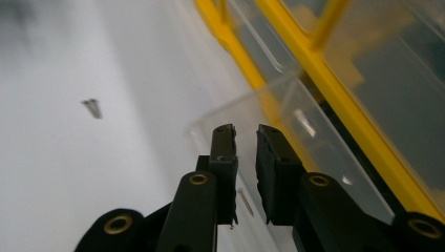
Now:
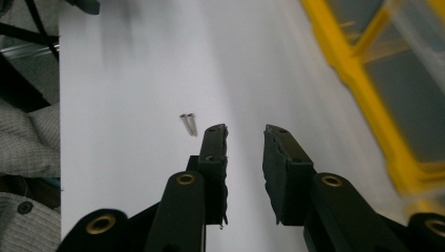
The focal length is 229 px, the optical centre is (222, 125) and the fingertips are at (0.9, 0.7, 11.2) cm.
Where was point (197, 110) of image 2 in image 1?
[99, 95]
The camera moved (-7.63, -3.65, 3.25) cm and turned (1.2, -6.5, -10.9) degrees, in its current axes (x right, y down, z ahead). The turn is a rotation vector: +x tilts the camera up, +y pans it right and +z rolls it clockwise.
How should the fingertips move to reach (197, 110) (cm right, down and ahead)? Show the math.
In image 1: (99, 95)
Lens distortion: small
With the camera's turn undone = (99, 95) rotated by (-1.2, 6.5, 10.9) degrees = (138, 82)
Shift in x = 138 - 197 = -59 px
Pixels from centre = 138 - 222 = -84 px
Depth = (focal length * move right - pixels from centre * move ahead) / shift = (229 * (-7.63) - (-84) * 3.25) / (-59) = (-1747.27 - (-273)) / (-59) = -1474.27 / (-59) = 25.0 cm
Right of the camera = (x - centre x) * depth / focal length = (197 - 222) * 25.0 / 229 = -2.7 cm
Down from the camera = (y - centre y) * depth / focal length = (110 - 125) * 25.0 / 229 = -1.6 cm
From the fingertips = (right, down, depth) - fingertips = (-2.7, -1.6, 25.0) - (0.9, 0.7, 11.2) = (-3.6, -2.3, 13.8) cm
Between the fingers? no
